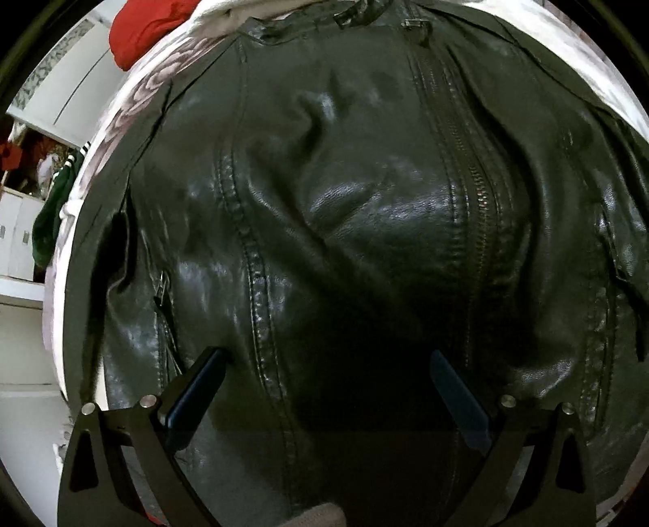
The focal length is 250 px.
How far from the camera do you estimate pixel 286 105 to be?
0.136 meters

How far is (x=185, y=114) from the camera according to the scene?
17.4 centimetres

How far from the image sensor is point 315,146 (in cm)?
12.4

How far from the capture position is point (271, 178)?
0.409ft

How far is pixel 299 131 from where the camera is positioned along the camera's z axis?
126mm

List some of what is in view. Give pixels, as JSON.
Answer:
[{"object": "green garment", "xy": [50, 219]}, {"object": "black leather jacket", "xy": [365, 226]}, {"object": "pale floral bedspread", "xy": [134, 101]}, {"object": "red garment", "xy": [142, 28]}]

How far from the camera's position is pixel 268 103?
14.2cm
